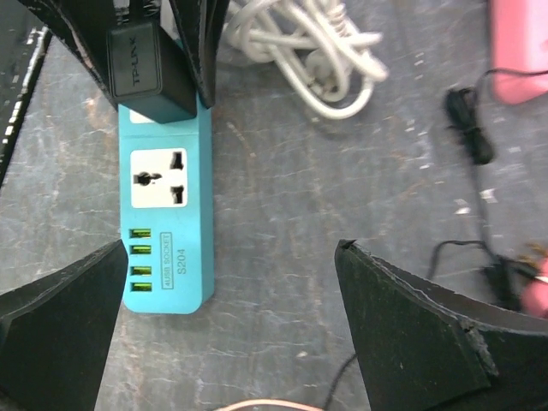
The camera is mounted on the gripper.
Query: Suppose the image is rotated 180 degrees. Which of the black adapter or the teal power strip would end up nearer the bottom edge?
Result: The black adapter.
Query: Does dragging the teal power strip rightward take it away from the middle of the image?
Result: No.
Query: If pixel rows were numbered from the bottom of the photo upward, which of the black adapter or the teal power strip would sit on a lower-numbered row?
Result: The teal power strip.
